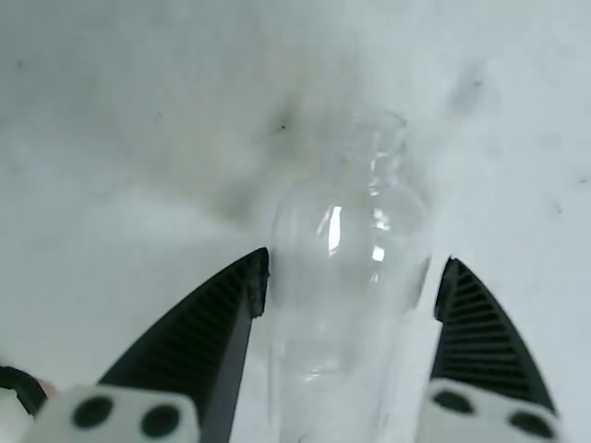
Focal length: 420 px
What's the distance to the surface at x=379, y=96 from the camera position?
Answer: about 118 mm
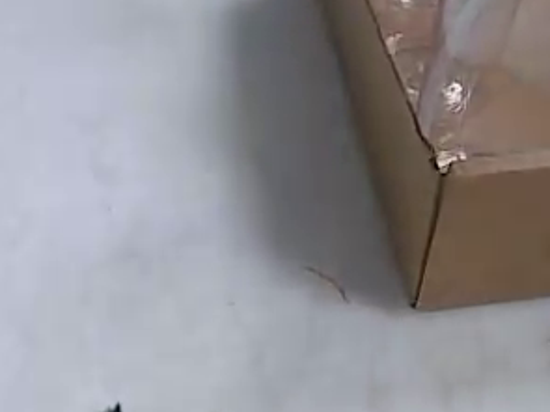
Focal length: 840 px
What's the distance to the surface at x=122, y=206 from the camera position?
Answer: about 229 mm
